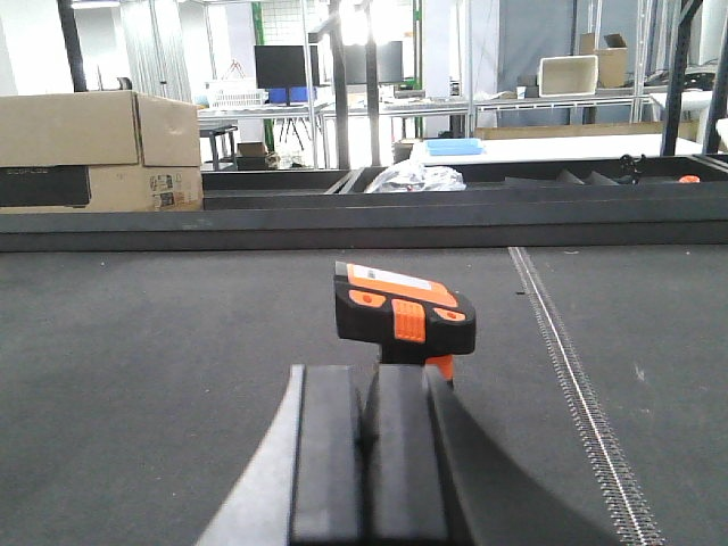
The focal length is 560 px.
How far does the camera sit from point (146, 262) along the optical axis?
101.9 centimetres

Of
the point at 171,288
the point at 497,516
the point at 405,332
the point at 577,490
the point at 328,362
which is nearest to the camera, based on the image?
the point at 497,516

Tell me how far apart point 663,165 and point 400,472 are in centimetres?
198.5

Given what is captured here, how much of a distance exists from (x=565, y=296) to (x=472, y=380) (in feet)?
0.834

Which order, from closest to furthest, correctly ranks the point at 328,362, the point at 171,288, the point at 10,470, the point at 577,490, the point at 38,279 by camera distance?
1. the point at 577,490
2. the point at 10,470
3. the point at 328,362
4. the point at 171,288
5. the point at 38,279

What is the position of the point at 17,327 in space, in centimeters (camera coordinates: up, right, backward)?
(-9.7, -47.6, -77.9)

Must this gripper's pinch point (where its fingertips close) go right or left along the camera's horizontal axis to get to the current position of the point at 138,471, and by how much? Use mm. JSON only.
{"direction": "left", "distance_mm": 191}

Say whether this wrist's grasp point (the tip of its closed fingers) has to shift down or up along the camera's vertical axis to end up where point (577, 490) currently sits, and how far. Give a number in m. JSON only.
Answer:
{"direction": "down", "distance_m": 0.148}

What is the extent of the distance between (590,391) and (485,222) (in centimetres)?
47.1

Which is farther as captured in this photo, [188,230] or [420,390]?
[188,230]

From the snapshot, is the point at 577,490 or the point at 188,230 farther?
the point at 188,230

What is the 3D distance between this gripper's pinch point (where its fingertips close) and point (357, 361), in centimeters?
52.1

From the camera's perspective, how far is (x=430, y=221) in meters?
0.992

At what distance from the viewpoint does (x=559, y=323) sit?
0.691 m

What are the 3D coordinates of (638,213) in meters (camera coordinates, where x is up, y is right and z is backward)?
(0.072, 0.457, -0.936)

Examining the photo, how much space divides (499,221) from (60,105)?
0.818m

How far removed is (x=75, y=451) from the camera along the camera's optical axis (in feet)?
1.675

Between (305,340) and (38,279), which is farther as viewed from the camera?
(38,279)

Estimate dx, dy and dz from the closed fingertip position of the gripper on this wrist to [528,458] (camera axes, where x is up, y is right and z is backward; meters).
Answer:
(-0.138, 0.136, -0.346)

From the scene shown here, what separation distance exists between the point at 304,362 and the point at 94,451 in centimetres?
22.5

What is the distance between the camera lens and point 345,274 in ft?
1.216

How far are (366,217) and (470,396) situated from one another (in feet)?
1.655

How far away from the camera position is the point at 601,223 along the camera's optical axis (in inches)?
37.42

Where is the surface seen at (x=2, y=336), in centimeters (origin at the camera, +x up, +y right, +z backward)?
(-10.6, -48.0, -75.4)

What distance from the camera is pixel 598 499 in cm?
41.8

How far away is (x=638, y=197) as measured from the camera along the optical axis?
3.385 ft

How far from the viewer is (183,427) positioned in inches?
21.10
